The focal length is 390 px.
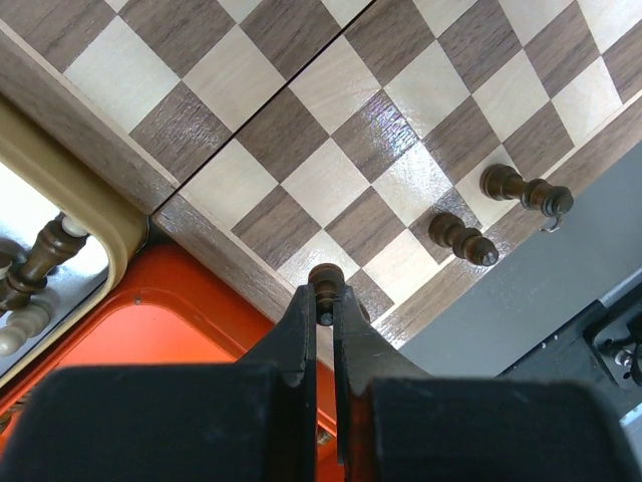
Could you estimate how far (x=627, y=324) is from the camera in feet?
0.902

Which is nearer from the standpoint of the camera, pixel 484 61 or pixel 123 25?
pixel 123 25

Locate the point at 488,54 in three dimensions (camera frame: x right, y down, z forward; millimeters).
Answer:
(72, -83, 173)

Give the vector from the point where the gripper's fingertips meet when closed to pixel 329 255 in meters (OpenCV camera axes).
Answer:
(0.001, -0.012, 0.043)

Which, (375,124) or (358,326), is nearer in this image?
(358,326)

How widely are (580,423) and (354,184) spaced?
0.157 meters

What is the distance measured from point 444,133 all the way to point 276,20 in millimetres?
88

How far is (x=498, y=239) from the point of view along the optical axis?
0.689ft

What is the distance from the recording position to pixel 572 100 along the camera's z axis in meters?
0.190

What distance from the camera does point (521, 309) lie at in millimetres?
262

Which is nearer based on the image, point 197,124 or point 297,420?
point 297,420

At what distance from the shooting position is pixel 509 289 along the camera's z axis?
254 mm

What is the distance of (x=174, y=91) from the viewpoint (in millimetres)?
154

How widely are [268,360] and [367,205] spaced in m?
0.121

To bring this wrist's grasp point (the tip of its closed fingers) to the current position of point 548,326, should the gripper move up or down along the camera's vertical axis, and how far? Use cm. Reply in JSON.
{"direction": "down", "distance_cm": 4.1}

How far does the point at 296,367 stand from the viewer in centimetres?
7.3

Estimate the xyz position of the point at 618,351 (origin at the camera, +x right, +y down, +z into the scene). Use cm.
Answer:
(21.2, 8.0, 28.1)

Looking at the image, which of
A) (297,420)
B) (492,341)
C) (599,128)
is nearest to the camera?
(297,420)

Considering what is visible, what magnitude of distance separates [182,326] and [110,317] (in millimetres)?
26

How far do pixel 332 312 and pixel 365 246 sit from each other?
0.087 meters

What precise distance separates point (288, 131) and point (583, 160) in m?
0.155

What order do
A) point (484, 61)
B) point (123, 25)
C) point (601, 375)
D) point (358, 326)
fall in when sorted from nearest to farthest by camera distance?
1. point (358, 326)
2. point (123, 25)
3. point (484, 61)
4. point (601, 375)

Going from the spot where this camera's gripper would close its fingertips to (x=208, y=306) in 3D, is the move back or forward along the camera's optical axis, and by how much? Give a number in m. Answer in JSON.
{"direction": "forward", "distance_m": 0.019}

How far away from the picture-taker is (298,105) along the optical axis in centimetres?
16.5

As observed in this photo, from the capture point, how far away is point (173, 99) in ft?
0.509

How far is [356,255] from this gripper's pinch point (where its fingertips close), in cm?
5.0

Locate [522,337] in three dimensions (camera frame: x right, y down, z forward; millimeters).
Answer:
(136, 67, 271)
